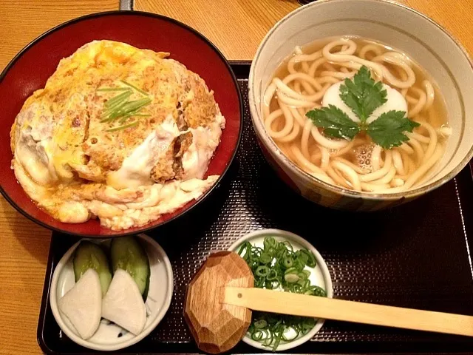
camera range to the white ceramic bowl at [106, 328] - 476 mm
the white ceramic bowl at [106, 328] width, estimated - 92 mm
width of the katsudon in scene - 158 mm
